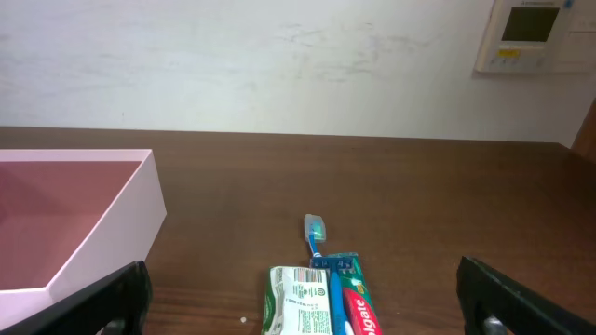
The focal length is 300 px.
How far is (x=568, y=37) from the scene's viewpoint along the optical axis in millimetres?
519

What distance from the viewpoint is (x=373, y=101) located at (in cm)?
59.4

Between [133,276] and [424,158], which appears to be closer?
[133,276]

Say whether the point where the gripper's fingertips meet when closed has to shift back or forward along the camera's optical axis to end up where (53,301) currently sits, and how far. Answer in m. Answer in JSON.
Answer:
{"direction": "forward", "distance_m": 0.089}

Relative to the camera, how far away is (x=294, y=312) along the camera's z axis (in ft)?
0.787

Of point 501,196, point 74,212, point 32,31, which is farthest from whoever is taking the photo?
point 32,31

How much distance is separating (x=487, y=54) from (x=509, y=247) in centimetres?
35.7

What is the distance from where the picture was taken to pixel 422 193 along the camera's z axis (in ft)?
1.478

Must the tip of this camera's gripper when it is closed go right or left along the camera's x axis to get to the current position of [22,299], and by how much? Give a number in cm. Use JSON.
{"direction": "left", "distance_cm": 16.1}

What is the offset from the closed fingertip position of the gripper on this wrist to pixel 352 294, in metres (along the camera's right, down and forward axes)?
(0.051, 0.080, 0.174)

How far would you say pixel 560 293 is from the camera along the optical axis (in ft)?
0.980

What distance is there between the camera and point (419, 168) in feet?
1.687

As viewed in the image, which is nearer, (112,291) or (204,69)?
(112,291)

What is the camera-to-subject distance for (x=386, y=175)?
0.492 metres

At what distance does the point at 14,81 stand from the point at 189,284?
59.0 centimetres

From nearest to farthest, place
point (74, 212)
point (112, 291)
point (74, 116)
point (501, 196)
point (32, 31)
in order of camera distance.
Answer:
point (112, 291) < point (74, 212) < point (501, 196) < point (32, 31) < point (74, 116)

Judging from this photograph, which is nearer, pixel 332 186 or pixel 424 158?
pixel 332 186

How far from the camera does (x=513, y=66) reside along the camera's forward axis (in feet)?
1.784

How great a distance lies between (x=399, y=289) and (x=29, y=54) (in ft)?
2.384

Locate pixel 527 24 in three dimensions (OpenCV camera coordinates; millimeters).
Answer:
(395, -241, 508)

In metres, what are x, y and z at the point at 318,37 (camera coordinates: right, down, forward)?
(0.042, -0.230, 0.539)

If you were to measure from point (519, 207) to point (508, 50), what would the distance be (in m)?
0.290

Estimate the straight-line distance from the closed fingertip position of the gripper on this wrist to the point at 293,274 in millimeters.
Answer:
191

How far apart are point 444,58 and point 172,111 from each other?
1.742ft

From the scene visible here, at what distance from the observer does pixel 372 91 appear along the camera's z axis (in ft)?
1.915

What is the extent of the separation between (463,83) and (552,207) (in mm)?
266

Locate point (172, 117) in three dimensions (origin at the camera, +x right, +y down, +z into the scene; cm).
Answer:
(-24.9, -9.9, 61.3)
